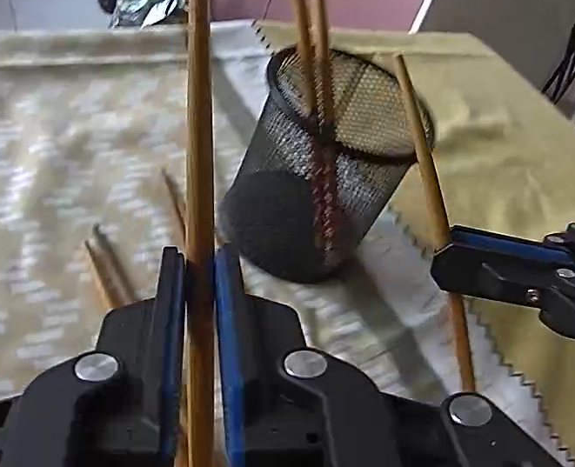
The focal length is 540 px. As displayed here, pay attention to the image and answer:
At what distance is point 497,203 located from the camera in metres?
0.406

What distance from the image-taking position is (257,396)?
8.4 cm

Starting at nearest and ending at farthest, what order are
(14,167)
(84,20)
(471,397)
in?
(471,397)
(14,167)
(84,20)

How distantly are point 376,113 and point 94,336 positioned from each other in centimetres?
18.3

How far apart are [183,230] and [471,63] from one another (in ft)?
1.436

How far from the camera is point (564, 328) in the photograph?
16.1cm

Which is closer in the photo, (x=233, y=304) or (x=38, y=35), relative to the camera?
(x=233, y=304)

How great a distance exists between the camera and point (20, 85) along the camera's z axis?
30.6cm

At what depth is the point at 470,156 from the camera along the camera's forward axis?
0.437 m

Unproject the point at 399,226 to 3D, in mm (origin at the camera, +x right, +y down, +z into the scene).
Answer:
(74, -3, 351)

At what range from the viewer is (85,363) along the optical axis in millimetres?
81

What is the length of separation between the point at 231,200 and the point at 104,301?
3.59 inches

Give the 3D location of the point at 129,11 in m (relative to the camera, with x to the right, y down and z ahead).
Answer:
(-0.426, -0.601, 1.325)

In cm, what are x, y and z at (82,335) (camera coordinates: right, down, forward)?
(-9.0, 4.9, 22.8)

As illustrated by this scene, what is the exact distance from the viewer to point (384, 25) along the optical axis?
90.4 centimetres

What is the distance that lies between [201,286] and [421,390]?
193mm

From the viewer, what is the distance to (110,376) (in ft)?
0.261

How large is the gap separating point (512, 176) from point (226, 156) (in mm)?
261

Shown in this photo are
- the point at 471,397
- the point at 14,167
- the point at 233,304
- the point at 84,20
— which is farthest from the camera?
the point at 84,20

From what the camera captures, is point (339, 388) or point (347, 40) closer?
point (339, 388)

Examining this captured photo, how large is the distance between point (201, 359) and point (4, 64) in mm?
282

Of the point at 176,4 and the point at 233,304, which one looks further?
the point at 176,4

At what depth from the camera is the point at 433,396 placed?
10.77 inches
